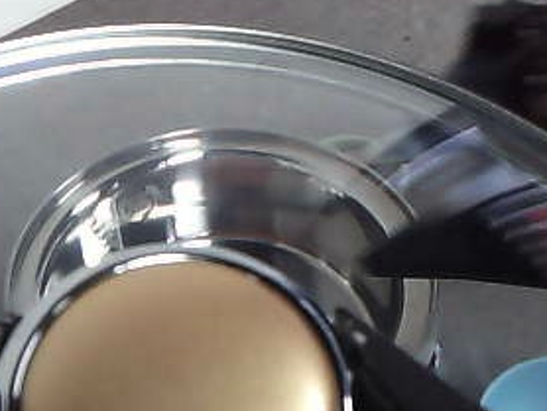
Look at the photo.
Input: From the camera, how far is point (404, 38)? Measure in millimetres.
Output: approx. 856 mm
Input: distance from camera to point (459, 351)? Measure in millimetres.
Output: approx. 610 mm
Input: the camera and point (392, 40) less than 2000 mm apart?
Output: yep
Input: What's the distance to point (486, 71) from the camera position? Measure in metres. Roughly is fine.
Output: approx. 0.36 m
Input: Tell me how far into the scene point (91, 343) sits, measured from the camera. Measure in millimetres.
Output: approx. 105 mm
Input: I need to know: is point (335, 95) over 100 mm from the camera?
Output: yep
